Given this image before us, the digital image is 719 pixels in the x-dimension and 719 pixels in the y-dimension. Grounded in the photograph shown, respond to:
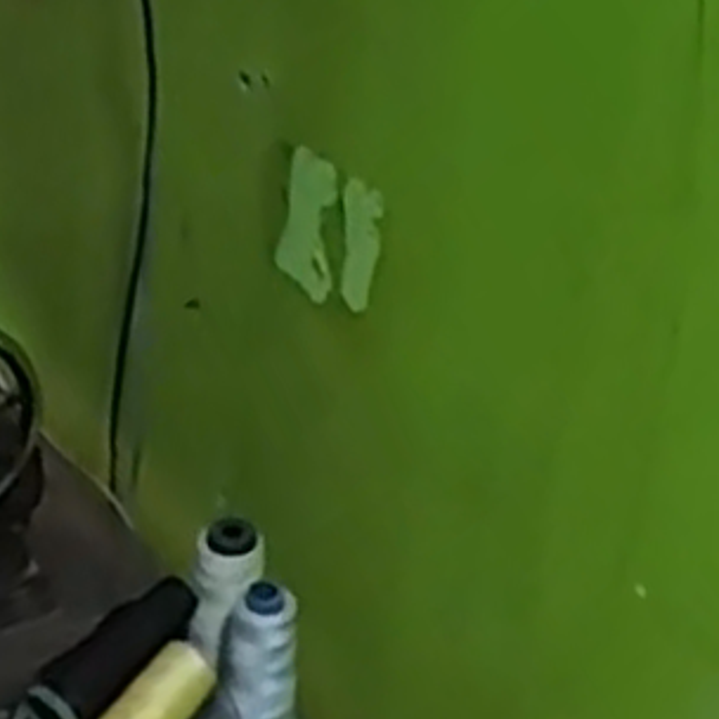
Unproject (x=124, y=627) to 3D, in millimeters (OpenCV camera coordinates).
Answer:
(-138, 157, 937)

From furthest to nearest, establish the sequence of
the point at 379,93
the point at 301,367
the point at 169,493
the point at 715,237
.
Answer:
the point at 169,493 → the point at 301,367 → the point at 379,93 → the point at 715,237

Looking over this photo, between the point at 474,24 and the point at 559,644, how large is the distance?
318mm

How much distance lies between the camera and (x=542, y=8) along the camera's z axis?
0.73 metres

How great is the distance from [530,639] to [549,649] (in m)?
0.01

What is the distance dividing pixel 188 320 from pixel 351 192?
0.24 meters

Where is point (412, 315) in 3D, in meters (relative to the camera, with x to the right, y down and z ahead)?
(0.029, -0.025, 0.897)

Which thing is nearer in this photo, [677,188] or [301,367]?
[677,188]

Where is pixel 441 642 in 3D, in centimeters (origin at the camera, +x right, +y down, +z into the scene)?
(4.6, 16.1, 92.3)

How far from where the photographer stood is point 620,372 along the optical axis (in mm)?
749

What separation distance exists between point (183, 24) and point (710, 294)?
39.8 centimetres

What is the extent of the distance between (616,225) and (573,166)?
0.04 metres

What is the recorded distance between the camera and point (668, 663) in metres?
0.76

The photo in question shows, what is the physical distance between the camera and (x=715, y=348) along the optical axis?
2.268 feet

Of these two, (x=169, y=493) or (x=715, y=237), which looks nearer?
(x=715, y=237)

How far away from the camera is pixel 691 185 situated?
67.0 cm

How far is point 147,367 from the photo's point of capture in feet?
3.65

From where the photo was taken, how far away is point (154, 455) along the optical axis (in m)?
1.13

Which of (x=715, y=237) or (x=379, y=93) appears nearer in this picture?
(x=715, y=237)

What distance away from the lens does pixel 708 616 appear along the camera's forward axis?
73.3cm

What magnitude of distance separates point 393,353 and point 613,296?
20.4 cm

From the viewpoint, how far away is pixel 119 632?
93.7 cm

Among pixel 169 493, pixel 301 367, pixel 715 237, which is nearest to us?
pixel 715 237
